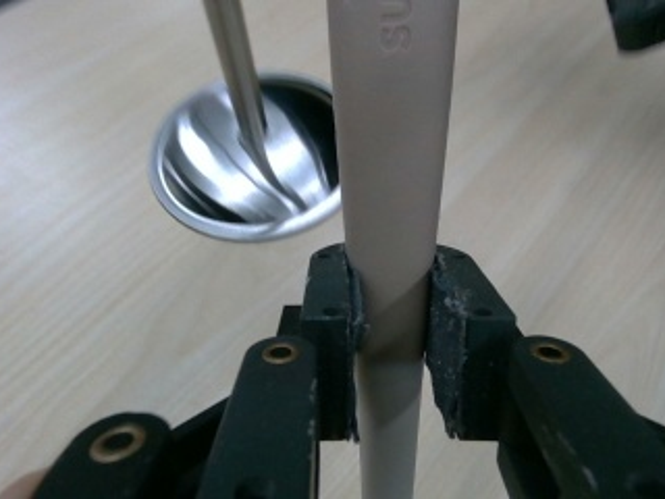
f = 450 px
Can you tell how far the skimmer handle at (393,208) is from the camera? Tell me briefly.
In camera coordinates, the skimmer handle at (393,208) has a depth of 0.080 m.

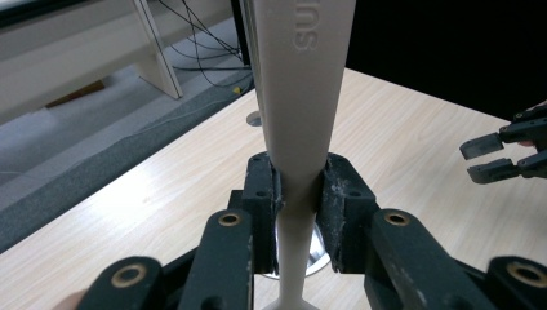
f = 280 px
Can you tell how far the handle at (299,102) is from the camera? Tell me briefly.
In camera coordinates, the handle at (299,102) has a depth of 0.073 m.

